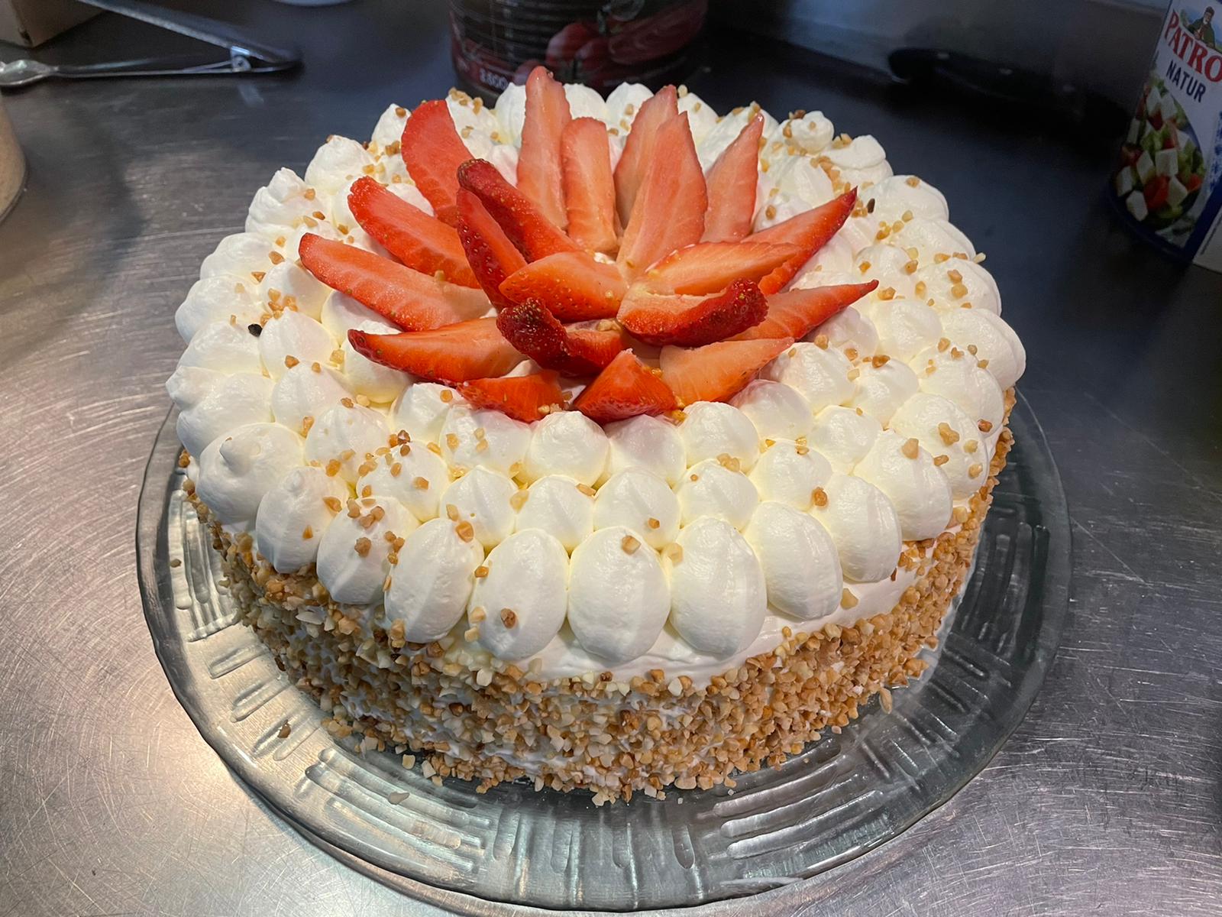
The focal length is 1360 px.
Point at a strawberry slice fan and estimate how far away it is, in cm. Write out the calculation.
Pixel: (583, 263)
Opposite edges: (299, 254), (871, 283)
Size in the image = sqrt((871 - 299)^2 + (283 - 254)^2) = 573 px
True size ≈ 17.8 cm
Depth = focal length * true size / size in the image = 1360 * 17.8 / 573 = 42.2 cm
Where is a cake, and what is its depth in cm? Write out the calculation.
Pixel: (596, 434)
Opposite edges: (180, 434), (1005, 428)
Size in the image = sqrt((1005 - 180)^2 + (434 - 428)^2) = 825 px
True size ≈ 24.5 cm
Depth = focal length * true size / size in the image = 1360 * 24.5 / 825 = 40.4 cm
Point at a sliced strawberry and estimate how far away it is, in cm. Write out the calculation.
Pixel: (390, 286)
Opposite edges: (297, 250), (483, 313)
Size in the image = sqrt((483 - 297)^2 + (313 - 250)^2) = 196 px
True size ≈ 6.1 cm
Depth = focal length * true size / size in the image = 1360 * 6.1 / 196 = 42.3 cm
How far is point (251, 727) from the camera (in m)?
0.429
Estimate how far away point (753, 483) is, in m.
0.393
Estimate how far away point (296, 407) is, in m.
0.399
